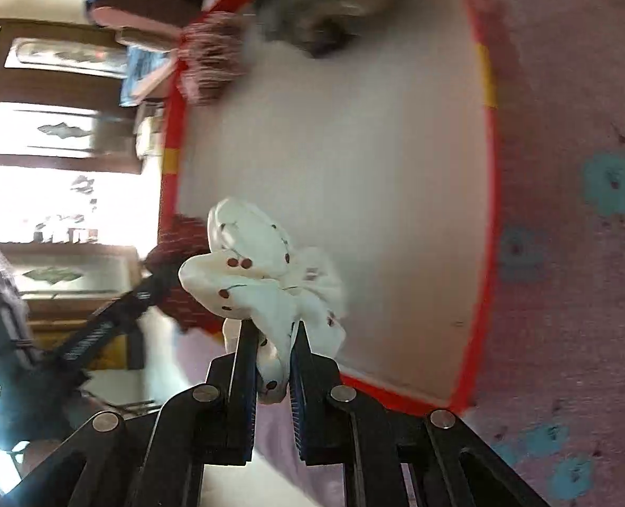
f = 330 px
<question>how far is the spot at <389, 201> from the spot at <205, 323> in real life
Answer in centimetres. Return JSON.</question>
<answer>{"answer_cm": 14.4}</answer>
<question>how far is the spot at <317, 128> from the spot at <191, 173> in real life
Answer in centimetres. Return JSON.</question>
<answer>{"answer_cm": 14.6}</answer>
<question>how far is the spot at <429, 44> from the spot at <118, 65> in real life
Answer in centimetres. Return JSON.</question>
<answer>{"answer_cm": 380.0}</answer>
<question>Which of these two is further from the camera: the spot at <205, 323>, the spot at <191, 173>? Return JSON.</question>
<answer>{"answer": "spot at <191, 173>"}</answer>
